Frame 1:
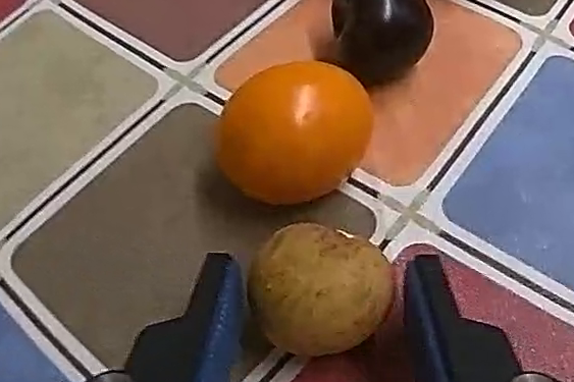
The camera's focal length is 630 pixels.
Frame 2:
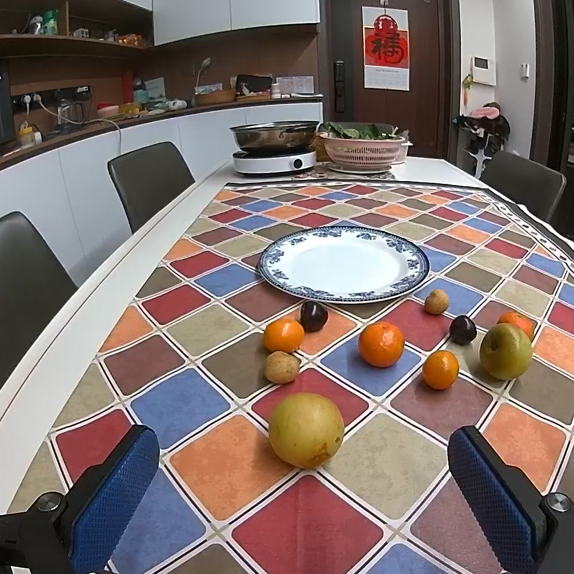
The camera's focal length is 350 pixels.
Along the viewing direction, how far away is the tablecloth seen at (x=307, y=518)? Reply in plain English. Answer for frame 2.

The distance between the lens and the tablecloth seen at (x=307, y=518) is 19.3 cm.

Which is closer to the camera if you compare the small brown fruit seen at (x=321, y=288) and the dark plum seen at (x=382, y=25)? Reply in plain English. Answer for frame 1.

Of the two, the small brown fruit seen at (x=321, y=288) and the dark plum seen at (x=382, y=25), the one nearest the camera is the small brown fruit.

